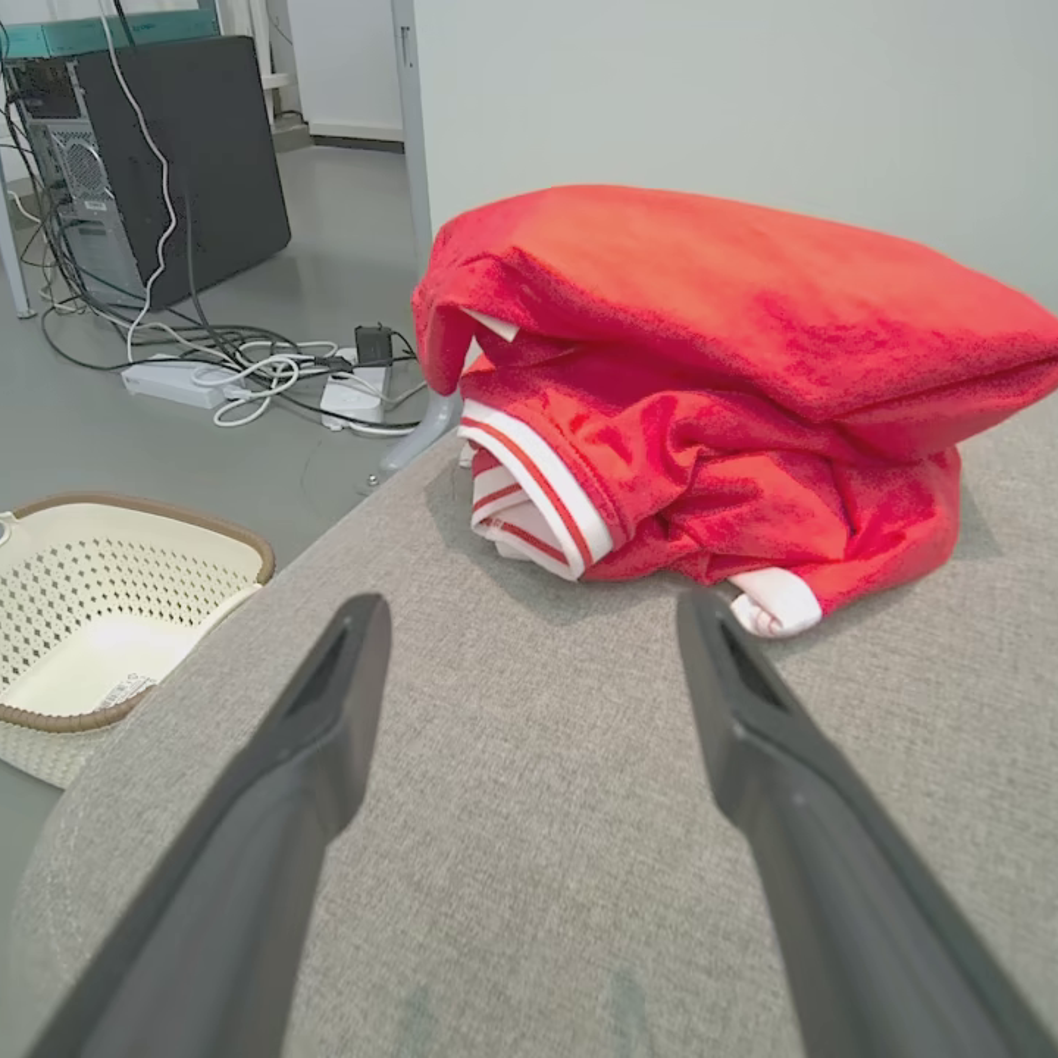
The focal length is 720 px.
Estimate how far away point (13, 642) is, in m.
0.698
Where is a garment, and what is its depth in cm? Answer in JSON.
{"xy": [731, 365], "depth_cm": 21.3}
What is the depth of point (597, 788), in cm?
19.6
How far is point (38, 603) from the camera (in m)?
0.722
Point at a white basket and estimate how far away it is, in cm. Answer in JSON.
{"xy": [38, 641], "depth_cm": 72.7}
